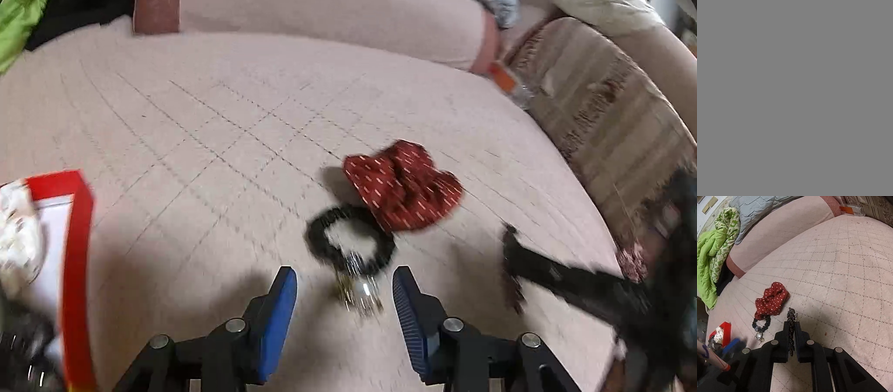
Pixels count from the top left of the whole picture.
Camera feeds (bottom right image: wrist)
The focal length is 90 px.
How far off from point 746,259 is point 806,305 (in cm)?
46.8

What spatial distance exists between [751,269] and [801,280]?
35.5cm

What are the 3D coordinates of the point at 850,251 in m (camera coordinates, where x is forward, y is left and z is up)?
(0.179, -0.134, 0.105)

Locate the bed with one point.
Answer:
(852, 271)

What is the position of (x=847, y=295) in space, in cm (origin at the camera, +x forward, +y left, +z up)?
(14.2, -9.0, -0.1)

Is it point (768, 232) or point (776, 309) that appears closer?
point (776, 309)

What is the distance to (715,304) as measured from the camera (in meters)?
0.54

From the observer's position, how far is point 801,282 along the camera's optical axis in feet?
0.69

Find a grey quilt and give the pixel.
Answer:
(756, 212)

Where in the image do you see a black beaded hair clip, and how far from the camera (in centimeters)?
(791, 316), 12.9 centimeters

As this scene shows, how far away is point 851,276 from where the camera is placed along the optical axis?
153mm

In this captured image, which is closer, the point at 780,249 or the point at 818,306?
the point at 818,306

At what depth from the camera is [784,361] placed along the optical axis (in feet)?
0.21

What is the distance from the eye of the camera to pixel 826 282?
0.18m

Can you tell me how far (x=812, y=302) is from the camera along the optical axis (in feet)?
0.56

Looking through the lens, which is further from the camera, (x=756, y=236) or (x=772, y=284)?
(x=756, y=236)

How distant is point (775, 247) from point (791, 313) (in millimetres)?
426

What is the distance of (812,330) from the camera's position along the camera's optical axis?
143 mm

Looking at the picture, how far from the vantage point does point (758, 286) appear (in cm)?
30.4

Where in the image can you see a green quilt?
(713, 256)

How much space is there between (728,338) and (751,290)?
0.20 meters
